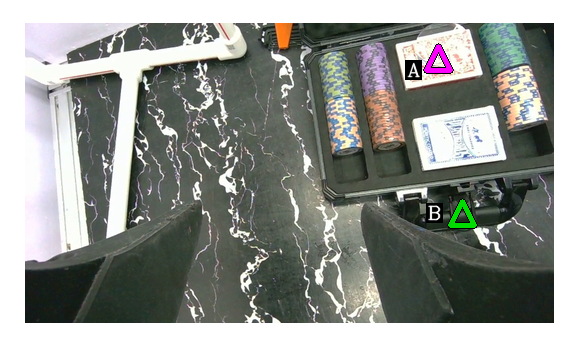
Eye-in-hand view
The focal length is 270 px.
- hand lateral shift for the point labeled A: 19.5 centimetres to the right
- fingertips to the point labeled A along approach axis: 24.6 centimetres
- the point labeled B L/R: Right
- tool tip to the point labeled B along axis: 9.5 centimetres
